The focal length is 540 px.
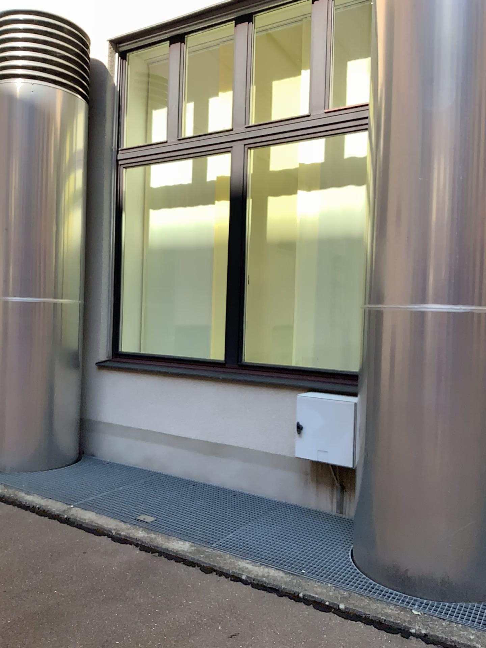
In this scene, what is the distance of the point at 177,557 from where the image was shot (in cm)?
282

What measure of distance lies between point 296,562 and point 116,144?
12.4ft

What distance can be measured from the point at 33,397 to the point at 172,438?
3.69ft

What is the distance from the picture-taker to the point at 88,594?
2.47m

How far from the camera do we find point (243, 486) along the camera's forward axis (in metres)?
3.93

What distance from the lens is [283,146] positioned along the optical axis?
440 cm

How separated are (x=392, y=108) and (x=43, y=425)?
339 cm

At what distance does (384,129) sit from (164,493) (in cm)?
268

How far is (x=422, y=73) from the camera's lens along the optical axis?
8.05 ft

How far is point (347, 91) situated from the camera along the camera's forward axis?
416cm

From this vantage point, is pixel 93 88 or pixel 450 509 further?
pixel 93 88

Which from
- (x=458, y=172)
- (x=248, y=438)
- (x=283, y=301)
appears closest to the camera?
(x=458, y=172)

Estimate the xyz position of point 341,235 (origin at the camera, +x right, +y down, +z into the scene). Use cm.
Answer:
(75, -66, 414)

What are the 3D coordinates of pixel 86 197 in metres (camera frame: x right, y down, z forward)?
(-1.39, -1.10, 4.76)

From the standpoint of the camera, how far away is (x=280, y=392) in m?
3.81

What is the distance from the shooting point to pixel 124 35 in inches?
183

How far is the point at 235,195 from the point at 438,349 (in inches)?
106

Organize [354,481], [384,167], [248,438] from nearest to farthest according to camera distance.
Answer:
[384,167]
[354,481]
[248,438]

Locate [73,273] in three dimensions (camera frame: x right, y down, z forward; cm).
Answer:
(-138, -40, 439)

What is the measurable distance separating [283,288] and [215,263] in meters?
0.72

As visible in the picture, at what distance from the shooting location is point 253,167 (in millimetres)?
4570

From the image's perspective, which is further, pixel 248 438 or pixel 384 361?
pixel 248 438

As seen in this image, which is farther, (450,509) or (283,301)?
(283,301)
